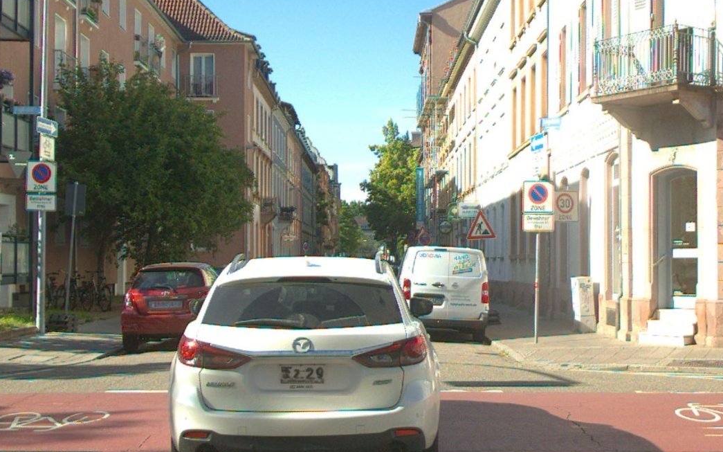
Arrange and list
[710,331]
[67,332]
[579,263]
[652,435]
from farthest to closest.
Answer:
[579,263] > [67,332] > [710,331] > [652,435]

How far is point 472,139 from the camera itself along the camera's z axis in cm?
5362

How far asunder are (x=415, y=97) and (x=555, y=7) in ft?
157

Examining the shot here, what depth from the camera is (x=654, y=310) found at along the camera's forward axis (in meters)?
20.2

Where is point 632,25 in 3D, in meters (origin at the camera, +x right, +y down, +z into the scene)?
(5.05, -3.56, 20.57)

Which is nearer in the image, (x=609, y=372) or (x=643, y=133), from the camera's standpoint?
(x=609, y=372)

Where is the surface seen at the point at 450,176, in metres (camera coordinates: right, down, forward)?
(5.33, -2.84, 66.68)

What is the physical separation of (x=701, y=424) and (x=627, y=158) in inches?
450

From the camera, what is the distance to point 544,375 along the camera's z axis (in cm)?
1480

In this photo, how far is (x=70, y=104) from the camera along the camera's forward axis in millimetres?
32067

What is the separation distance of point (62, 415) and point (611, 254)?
1464 cm

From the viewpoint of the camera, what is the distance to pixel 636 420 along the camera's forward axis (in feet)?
33.3

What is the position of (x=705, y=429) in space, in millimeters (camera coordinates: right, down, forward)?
(2963, 1671, 9452)

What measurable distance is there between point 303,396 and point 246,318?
93 centimetres

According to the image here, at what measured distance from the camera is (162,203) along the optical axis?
32.7 m

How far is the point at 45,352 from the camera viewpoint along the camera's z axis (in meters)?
19.1

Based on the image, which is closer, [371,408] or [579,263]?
[371,408]

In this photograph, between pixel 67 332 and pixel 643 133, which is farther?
pixel 67 332

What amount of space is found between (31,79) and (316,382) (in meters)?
29.0

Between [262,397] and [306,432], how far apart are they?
349 millimetres

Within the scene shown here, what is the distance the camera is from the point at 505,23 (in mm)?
40609

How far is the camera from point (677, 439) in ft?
29.5

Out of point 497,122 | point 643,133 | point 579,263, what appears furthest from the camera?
point 497,122
